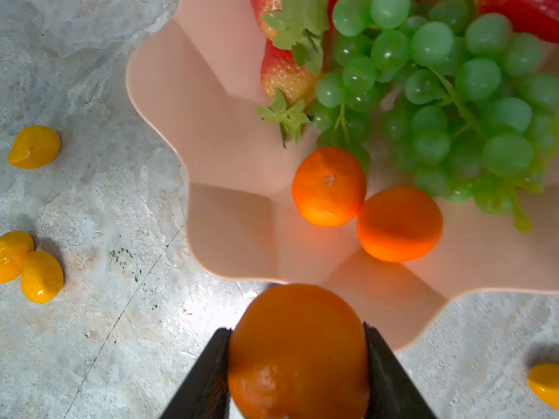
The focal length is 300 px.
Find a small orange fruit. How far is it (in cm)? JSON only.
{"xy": [328, 187], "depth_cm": 15.6}
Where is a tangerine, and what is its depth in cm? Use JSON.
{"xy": [298, 351], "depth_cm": 7.6}
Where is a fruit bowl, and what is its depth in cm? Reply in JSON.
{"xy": [192, 72], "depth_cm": 17.5}
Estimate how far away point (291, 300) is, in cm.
8.5
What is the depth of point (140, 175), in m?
0.23
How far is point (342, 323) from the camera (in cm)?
8.3
